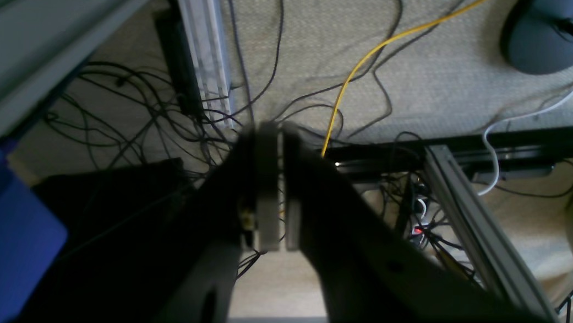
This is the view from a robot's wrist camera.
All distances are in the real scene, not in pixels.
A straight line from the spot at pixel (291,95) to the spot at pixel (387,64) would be 0.216 m long.
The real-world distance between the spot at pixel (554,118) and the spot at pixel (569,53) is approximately 0.192 m.
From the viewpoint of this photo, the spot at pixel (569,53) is 0.628 m away.
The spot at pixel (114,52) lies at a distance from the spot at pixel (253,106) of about 0.309 m.
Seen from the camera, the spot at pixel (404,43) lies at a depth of 0.621 m.
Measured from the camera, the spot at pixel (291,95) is 0.691 m away.
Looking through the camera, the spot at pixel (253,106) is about 0.708 m away.
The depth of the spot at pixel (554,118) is 0.758 m.
